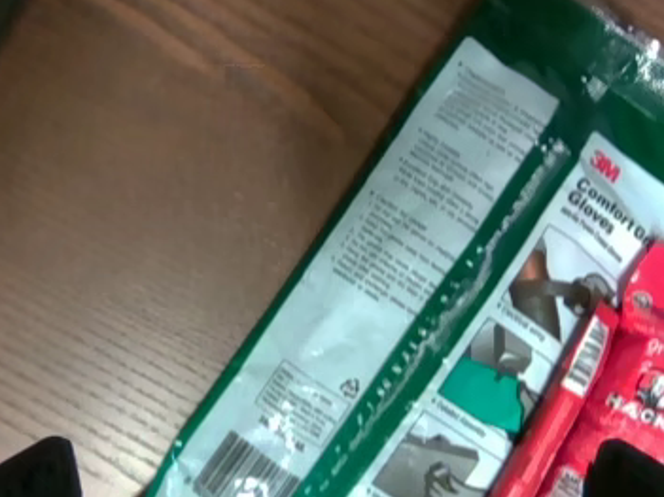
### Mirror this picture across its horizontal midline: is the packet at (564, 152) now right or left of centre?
Right.

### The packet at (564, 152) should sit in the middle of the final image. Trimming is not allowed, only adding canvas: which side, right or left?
Right.

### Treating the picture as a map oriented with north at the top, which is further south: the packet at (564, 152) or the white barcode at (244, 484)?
The white barcode.

